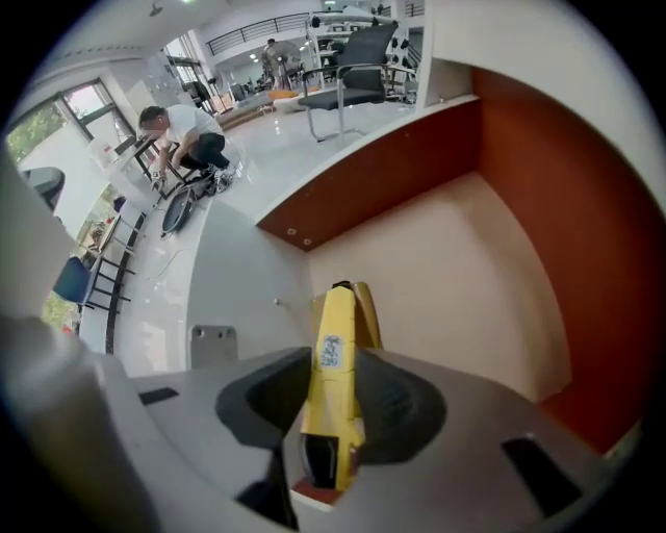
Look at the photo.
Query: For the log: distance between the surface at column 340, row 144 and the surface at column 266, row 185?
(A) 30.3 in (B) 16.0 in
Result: A
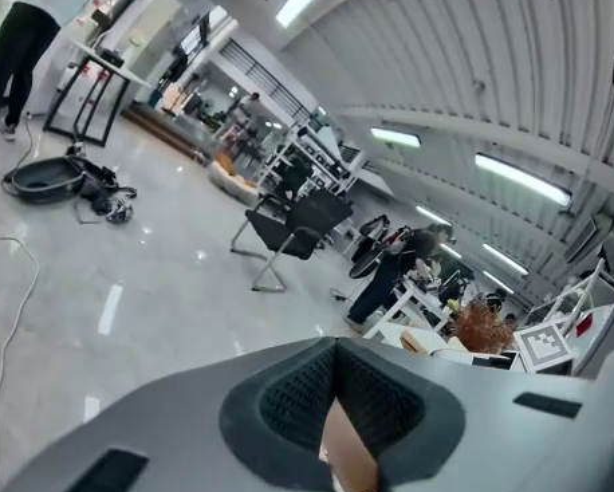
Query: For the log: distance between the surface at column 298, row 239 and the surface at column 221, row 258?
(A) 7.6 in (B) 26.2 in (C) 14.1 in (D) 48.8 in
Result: B
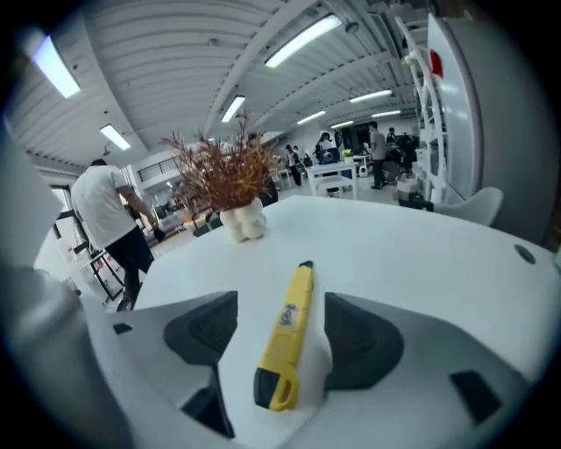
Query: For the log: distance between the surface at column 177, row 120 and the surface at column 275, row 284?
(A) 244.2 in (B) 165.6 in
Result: B
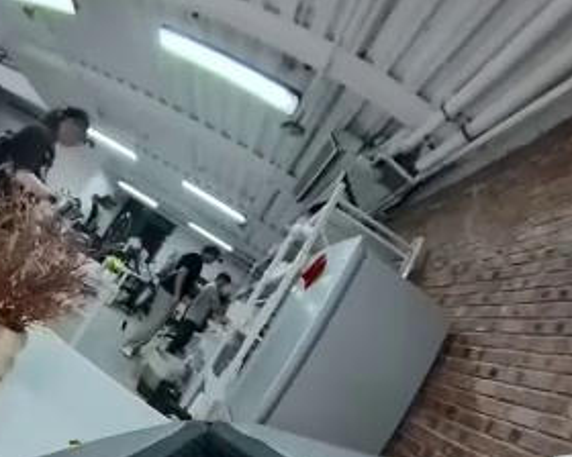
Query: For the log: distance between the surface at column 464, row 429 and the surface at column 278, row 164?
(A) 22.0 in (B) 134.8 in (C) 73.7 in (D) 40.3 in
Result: B
